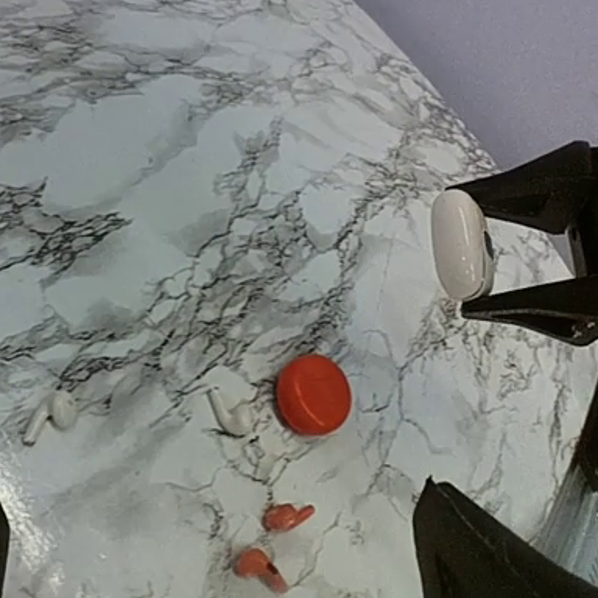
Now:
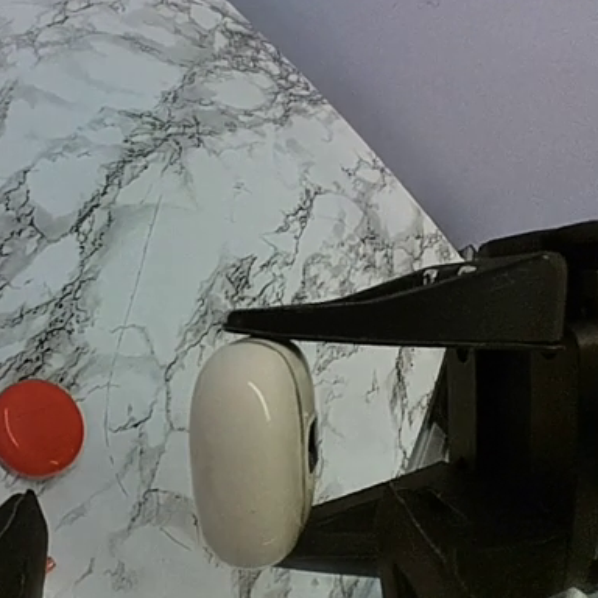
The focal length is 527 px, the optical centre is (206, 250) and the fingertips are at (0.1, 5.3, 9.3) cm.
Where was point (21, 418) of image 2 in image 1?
[307, 382]
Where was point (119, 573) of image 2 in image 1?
[355, 531]
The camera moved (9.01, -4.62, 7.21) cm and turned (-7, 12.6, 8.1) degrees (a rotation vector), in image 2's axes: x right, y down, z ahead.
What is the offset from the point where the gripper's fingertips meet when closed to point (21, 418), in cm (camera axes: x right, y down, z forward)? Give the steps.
In image 1: (307, 382)
Lens distortion: too large to triangulate
Depth by eye ≈ 23.5 cm
Right of the camera ≈ -8.9 cm
Down from the camera ≈ 8.1 cm
From the fingertips = (right, down, depth) − fingertips = (-8.9, 8.1, 23.5) − (0.1, 5.3, 9.3) = (-9.0, 2.8, 14.2) cm
Would closing now pinch that exact spot? no
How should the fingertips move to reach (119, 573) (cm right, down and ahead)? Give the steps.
In image 1: (355, 531)
Lens distortion: too large to triangulate
Depth by eye ≈ 23.6 cm
Right of the camera ≈ -4.5 cm
Down from the camera ≈ 16.8 cm
From the fingertips = (right, down, depth) − fingertips = (-4.5, 16.8, 23.6) − (0.1, 5.3, 9.3) = (-4.6, 11.5, 14.3) cm
Would closing now pinch that exact spot? no
